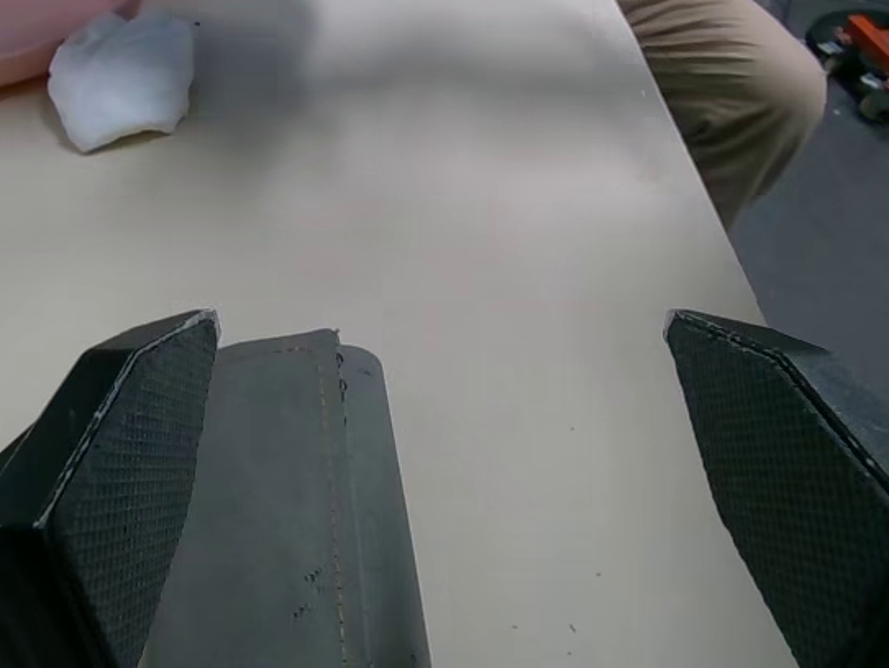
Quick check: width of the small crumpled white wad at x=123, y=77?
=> 6.8 cm
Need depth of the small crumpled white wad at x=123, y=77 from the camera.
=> 30.7 cm
